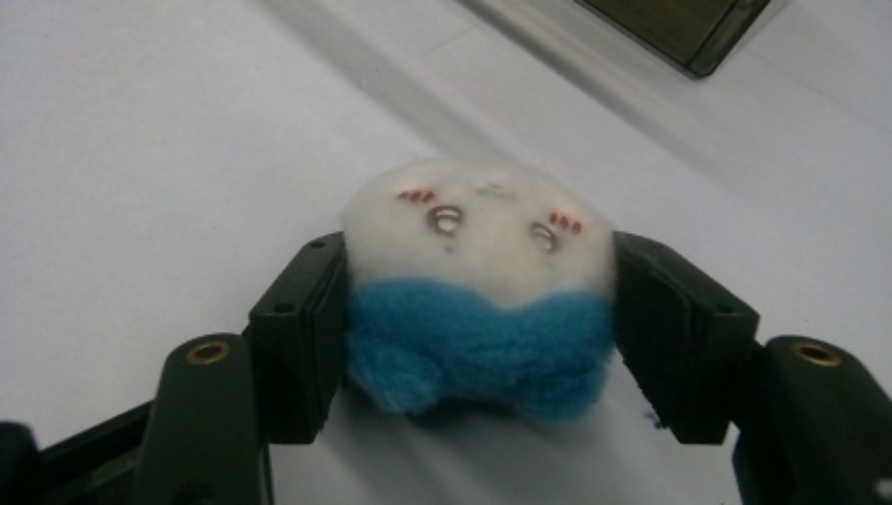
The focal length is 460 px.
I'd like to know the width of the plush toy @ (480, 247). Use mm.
49 millimeters.
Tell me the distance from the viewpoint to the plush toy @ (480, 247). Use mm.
81 millimeters.
